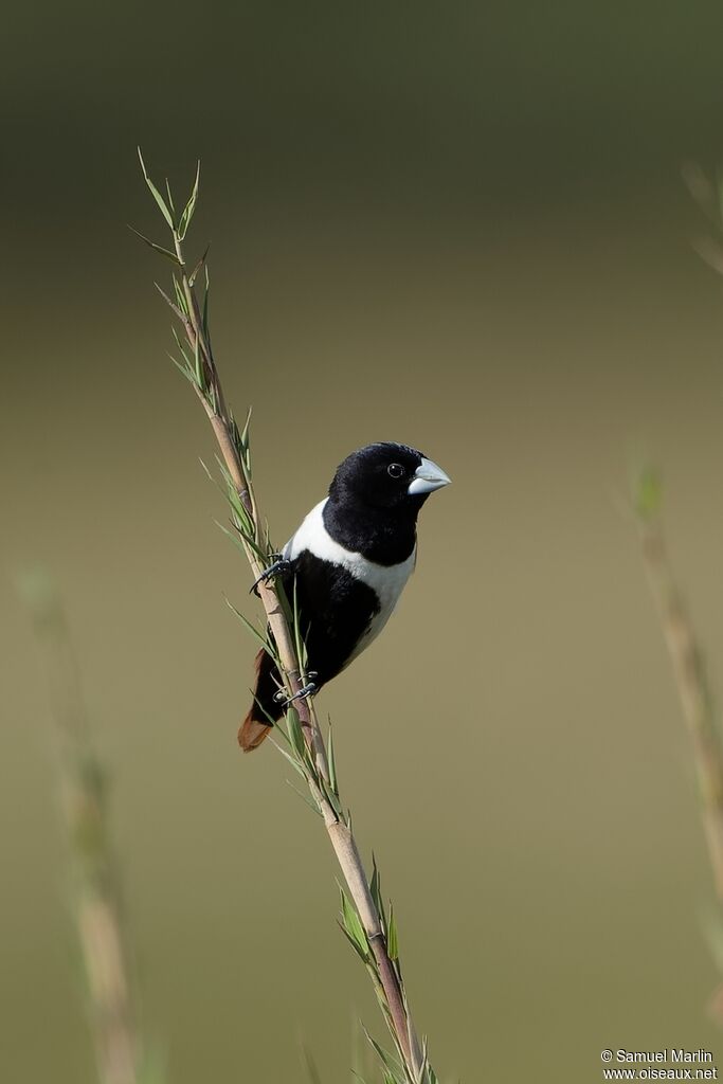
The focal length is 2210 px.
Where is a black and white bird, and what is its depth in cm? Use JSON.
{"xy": [347, 567], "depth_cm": 68.2}
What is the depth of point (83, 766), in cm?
33.2
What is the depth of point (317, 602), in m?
0.684
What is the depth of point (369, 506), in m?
0.696
